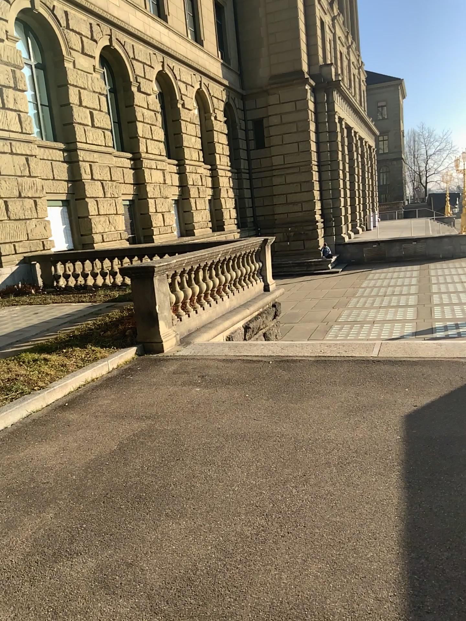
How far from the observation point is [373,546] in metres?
2.31

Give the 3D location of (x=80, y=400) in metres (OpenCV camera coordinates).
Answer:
(-1.45, 0.92, 4.93)

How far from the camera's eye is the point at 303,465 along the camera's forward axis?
10.2 feet

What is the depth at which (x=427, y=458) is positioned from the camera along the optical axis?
9.96 feet

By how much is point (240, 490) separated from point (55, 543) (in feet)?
3.26

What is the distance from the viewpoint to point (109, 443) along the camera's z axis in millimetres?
3699

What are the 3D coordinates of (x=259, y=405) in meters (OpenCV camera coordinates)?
(0.23, 0.83, 4.21)

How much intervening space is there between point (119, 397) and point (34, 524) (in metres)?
2.13

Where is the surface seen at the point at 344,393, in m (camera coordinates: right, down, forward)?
(0.93, 0.74, 4.27)

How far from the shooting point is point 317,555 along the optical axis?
2.29 m

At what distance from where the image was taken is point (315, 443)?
134 inches

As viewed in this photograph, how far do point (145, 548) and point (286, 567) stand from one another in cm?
68

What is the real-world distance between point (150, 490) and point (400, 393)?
85.9 inches

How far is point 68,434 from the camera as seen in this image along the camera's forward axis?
3.96 m

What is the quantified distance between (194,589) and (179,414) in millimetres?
2070

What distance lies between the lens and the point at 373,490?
9.07 ft

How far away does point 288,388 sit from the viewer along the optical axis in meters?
4.53
